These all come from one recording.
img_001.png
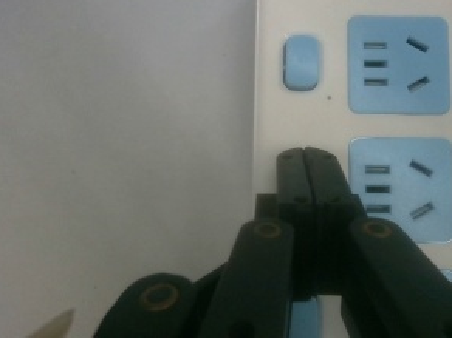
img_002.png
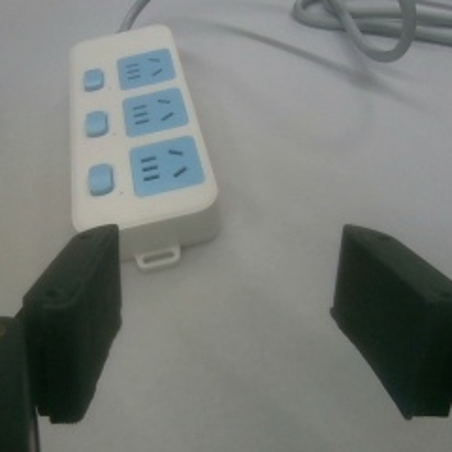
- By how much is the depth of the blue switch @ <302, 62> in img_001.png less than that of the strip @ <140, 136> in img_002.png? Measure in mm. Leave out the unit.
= 107
